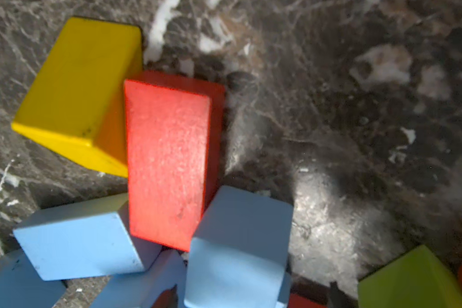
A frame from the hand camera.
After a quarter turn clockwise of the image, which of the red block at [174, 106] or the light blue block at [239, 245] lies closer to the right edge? the red block
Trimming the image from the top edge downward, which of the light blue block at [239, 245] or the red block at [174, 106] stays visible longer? the light blue block
